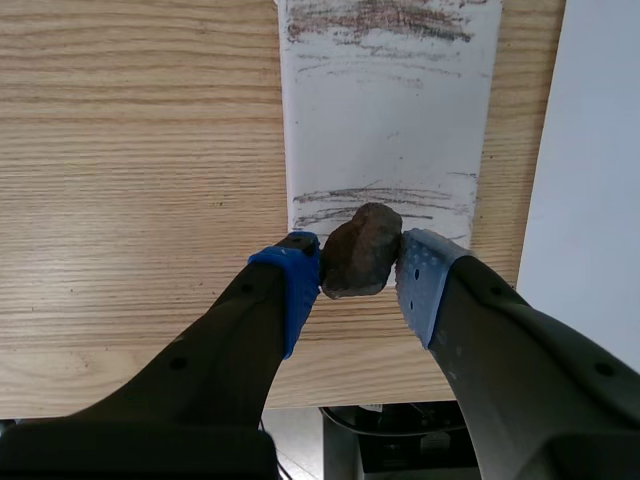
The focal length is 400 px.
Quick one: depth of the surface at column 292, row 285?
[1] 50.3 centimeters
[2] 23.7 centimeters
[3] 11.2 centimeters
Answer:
[3] 11.2 centimeters
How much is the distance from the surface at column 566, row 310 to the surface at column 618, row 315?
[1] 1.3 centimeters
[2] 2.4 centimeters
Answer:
[2] 2.4 centimeters
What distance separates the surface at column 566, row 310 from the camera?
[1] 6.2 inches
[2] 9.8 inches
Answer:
[1] 6.2 inches
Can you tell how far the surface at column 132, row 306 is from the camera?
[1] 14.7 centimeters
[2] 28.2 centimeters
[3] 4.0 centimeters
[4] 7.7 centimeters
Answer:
[1] 14.7 centimeters
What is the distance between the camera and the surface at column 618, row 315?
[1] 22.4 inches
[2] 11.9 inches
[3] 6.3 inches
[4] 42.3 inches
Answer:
[3] 6.3 inches
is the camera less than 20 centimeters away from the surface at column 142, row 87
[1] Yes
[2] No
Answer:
[1] Yes
